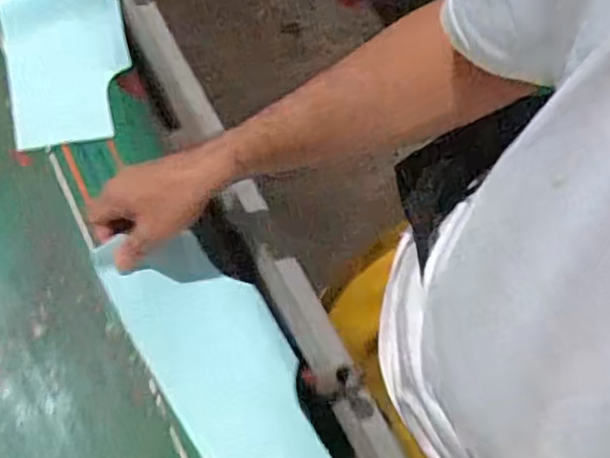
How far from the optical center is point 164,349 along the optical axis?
56.9 centimetres

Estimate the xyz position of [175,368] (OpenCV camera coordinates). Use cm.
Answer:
(-12.3, 13.2, 56.8)

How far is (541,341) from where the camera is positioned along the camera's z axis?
33.7 cm

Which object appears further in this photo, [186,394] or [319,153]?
[186,394]

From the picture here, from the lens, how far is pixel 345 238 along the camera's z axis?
67.8 centimetres

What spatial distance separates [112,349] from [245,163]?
215 mm

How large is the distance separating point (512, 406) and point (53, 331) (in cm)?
39.7

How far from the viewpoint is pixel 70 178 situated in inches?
24.75

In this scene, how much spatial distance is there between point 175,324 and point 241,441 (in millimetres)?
127

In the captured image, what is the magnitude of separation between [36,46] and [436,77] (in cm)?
49.5

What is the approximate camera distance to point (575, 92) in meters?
0.27

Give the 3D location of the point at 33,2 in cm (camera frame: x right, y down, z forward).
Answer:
(-30.9, -25.7, 69.4)

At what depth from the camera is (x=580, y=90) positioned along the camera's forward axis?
0.875 feet

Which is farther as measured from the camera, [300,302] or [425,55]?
[300,302]

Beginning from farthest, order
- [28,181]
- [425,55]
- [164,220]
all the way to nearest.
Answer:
[28,181] → [164,220] → [425,55]

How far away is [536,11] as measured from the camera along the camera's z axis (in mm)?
321

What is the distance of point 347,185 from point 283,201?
0.07 metres

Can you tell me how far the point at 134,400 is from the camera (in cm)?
55.3

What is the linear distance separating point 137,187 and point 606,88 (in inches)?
14.41

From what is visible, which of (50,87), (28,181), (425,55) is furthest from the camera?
(50,87)

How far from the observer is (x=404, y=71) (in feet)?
1.59

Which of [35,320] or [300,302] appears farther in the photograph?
[300,302]

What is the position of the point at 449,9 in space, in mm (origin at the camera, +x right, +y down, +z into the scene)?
(83, -129, 401)
